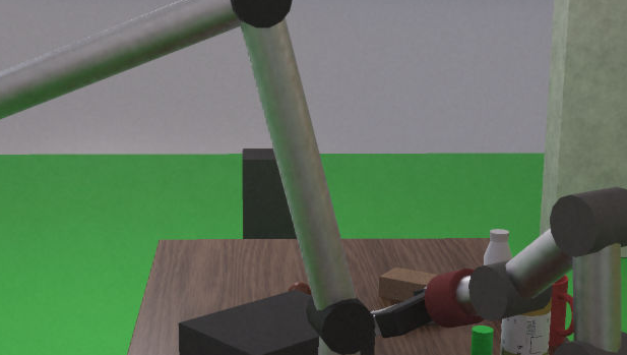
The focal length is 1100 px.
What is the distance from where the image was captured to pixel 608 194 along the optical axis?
1.165m

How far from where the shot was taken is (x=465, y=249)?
2154mm

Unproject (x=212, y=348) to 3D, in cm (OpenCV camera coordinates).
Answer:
(-13.9, 23.6, 151.4)

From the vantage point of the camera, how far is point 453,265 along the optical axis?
2049 millimetres

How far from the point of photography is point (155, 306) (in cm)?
180.8

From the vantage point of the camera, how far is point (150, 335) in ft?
5.515

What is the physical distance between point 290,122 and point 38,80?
0.260m

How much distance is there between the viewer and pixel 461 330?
1.723 meters

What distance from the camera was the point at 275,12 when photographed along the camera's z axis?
1093 mm

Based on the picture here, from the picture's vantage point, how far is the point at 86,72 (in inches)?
43.88

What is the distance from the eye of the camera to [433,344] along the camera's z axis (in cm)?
166.2

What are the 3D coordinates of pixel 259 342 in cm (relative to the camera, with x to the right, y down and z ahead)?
(-7.3, 22.4, 149.7)

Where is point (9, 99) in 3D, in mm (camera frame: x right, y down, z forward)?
(-311, -80, 1121)
